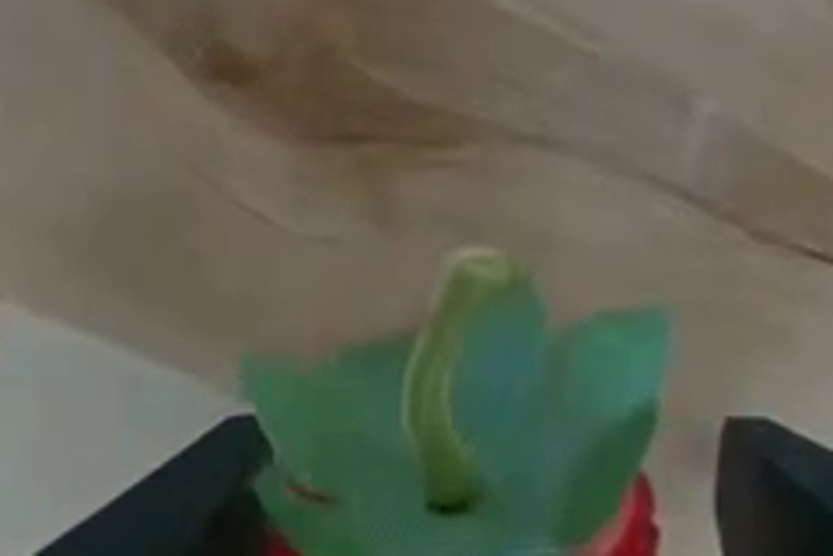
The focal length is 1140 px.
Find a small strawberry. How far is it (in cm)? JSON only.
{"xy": [460, 501], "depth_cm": 8.7}
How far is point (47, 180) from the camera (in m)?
0.10
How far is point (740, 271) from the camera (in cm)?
10.6
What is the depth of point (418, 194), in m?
0.10
